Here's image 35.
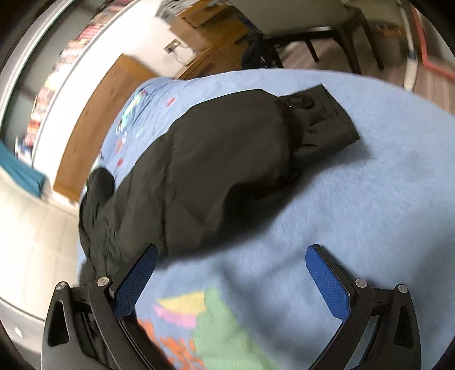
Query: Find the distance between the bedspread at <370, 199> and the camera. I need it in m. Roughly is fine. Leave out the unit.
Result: 0.09
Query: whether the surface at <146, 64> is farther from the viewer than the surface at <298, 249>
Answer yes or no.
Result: Yes
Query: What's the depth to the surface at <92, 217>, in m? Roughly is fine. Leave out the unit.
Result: 0.41
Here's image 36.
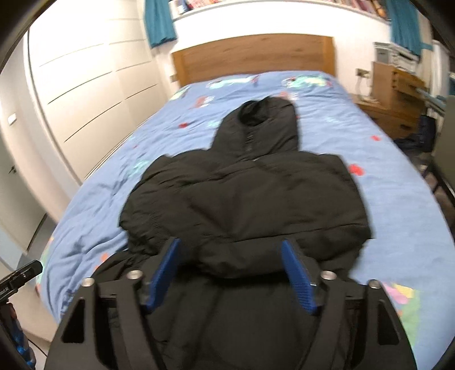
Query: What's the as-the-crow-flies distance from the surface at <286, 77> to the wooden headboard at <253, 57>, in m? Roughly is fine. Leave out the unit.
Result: 0.48
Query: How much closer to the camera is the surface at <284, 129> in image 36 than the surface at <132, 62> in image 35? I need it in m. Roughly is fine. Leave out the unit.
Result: 0.59
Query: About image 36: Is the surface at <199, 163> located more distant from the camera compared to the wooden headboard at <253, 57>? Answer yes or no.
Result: No
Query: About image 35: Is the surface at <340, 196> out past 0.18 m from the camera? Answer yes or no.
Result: No
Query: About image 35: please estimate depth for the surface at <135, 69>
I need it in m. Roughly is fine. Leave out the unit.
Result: 1.10
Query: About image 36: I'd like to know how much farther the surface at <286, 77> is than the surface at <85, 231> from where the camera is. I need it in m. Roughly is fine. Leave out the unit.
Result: 0.66
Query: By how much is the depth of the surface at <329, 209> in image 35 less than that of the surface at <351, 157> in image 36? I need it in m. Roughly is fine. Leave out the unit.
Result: 0.33
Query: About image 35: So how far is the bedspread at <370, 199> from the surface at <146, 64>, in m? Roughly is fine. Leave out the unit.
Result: 1.85
